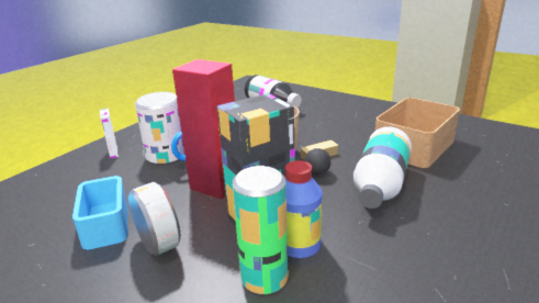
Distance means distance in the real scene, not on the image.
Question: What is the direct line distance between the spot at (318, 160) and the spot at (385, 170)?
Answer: around 4.5 in

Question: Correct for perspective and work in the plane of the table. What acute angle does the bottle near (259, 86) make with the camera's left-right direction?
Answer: around 48°

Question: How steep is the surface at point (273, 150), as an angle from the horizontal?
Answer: around 90°

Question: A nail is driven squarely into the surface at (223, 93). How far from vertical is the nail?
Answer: around 90°

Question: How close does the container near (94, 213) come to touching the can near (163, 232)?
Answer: around 0.4 in

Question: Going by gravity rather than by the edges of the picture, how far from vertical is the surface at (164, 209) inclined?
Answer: around 44°

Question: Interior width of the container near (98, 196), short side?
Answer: around 1.9 in

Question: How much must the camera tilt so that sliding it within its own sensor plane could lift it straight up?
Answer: around 28°

